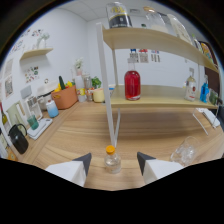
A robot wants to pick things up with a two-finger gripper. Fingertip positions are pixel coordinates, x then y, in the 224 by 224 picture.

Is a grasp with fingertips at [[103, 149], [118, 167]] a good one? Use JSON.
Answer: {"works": true}

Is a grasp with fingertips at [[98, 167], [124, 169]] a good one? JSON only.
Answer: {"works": false, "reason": "misses"}

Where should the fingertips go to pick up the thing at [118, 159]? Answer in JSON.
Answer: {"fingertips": [[100, 158], [124, 158]]}

